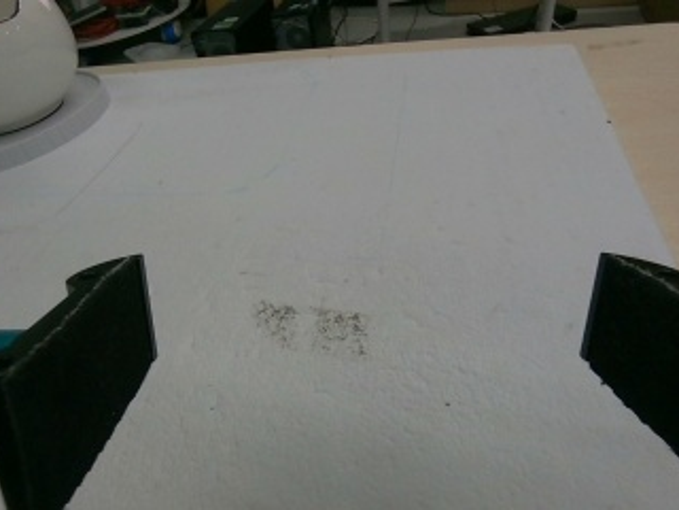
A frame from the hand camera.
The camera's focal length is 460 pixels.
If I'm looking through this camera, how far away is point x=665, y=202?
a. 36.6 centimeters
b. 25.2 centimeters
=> b. 25.2 centimeters
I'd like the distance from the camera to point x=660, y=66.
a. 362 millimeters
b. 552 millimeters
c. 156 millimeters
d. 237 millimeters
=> a. 362 millimeters
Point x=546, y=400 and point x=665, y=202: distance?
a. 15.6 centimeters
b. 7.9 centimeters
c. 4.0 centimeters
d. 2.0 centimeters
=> a. 15.6 centimeters
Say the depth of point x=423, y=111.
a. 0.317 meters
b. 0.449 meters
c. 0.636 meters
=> a. 0.317 meters
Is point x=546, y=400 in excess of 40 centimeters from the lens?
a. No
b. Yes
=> a. No
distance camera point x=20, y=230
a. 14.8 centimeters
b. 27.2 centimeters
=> b. 27.2 centimeters
